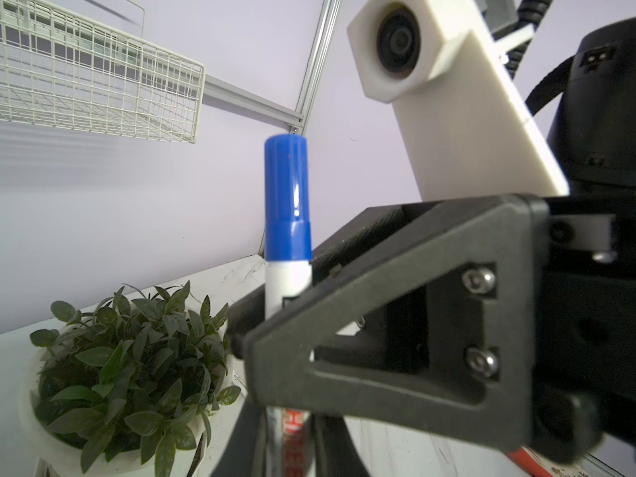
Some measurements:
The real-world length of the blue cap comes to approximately 1.3 inches.
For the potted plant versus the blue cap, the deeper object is the potted plant.
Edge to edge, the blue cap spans 0.5 inches.
